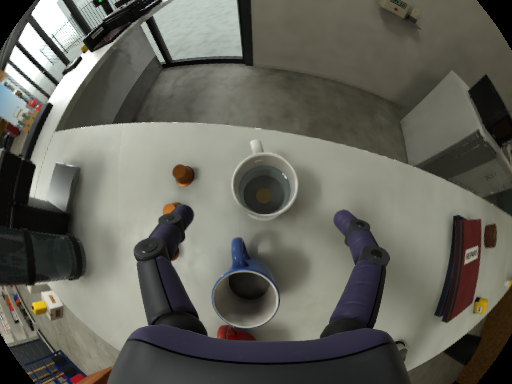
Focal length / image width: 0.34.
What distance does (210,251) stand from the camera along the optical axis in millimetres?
279

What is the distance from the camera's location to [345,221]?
117 mm

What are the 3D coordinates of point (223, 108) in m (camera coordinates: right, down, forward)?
(-0.286, -0.734, 1.414)

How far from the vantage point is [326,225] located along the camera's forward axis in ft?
0.935

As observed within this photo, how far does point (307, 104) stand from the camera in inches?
55.56

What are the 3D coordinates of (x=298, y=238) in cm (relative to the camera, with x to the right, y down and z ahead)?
(7.1, 7.8, 28.1)

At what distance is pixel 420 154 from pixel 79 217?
7.138 feet

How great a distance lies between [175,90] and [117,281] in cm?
184.2

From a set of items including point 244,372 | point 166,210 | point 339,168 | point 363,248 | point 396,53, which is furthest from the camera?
point 396,53

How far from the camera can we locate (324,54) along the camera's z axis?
47.58 inches

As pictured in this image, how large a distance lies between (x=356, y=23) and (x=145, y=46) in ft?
6.662

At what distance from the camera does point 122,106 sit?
121.9 cm

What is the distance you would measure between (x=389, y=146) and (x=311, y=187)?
1618mm

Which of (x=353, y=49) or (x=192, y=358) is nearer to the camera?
(x=192, y=358)

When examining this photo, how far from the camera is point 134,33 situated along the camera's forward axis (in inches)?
36.09

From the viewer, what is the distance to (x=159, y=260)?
0.070 meters

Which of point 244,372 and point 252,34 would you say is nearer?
point 244,372

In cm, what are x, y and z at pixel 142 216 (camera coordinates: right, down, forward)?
(-22.2, 4.8, 29.4)

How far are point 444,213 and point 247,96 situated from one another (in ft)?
5.242

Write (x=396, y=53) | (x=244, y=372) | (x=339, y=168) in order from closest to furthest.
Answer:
(x=244, y=372)
(x=339, y=168)
(x=396, y=53)

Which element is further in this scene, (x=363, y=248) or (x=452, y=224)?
(x=452, y=224)

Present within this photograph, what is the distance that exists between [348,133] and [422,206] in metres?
1.262

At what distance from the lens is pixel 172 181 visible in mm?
308
